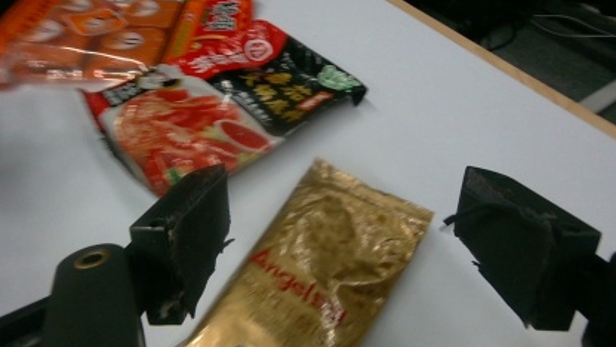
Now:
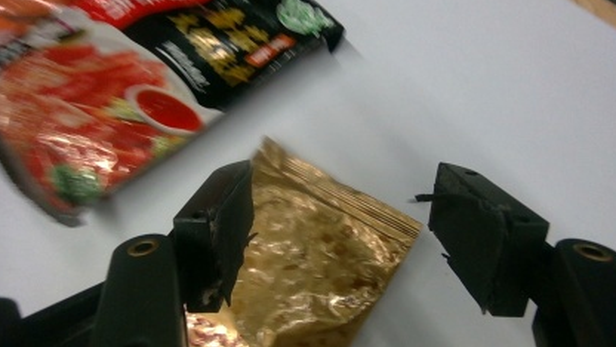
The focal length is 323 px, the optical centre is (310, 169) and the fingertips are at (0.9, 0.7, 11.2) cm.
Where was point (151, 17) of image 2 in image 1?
[226, 74]
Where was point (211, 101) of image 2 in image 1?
[275, 131]
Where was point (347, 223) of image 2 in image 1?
[380, 213]
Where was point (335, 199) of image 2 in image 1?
[370, 198]
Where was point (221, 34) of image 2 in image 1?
[277, 89]
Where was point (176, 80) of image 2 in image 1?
[248, 117]
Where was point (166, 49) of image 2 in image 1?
[238, 96]
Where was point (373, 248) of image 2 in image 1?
[400, 230]
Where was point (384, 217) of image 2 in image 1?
[406, 209]
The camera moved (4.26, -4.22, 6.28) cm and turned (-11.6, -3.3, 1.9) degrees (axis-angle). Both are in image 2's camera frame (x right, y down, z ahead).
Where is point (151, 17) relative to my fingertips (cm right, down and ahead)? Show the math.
Same point in image 1: (226, 74)
Lens distortion: small
Corrected for the turn = (226, 74) rotated by (11.6, 3.3, -1.9) degrees = (235, 2)
Parallax in x = 235 - 151 = 84 px
Pixels from centre = 235 - 310 = -75 px
Depth = (focal length × move right - pixels from centre × move ahead) / parallax = (323 × 4.26 - (-75) × 6.28) / 84 = (1375.98 - (-471)) / 84 = 1846.98 / 84 = 22.0 cm
Right of the camera ≈ -10.9 cm
Down from the camera ≈ -10.5 cm
Offset = (right, down, depth) - fingertips = (-10.9, -10.5, 22.0) - (0.9, 0.7, 11.2) = (-11.8, -11.2, 10.8) cm
Would closing now pinch that exact spot? no
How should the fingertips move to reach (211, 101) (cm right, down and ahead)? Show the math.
Same point in image 1: (275, 131)
Lens distortion: small
Corrected for the turn = (275, 131) rotated by (11.6, 3.3, -1.9) degrees = (290, 63)
Parallax in x = 290 - 211 = 79 px
Pixels from centre = 290 - 310 = -20 px
Depth = (focal length × move right - pixels from centre × move ahead) / parallax = (323 × 4.26 - (-20) × 6.28) / 79 = (1375.98 - (-125.6)) / 79 = 1501.58 / 79 = 19.0 cm
Right of the camera = (x - centre x) × depth / focal length = (211 - 310) × 19.0 / 323 = -5.8 cm
Down from the camera = (y - centre y) × depth / focal length = (101 - 169) × 19.0 / 323 = -4.0 cm
Offset = (right, down, depth) - fingertips = (-5.8, -4.0, 19.0) - (0.9, 0.7, 11.2) = (-6.7, -4.7, 7.8) cm
Would closing now pinch that exact spot? no
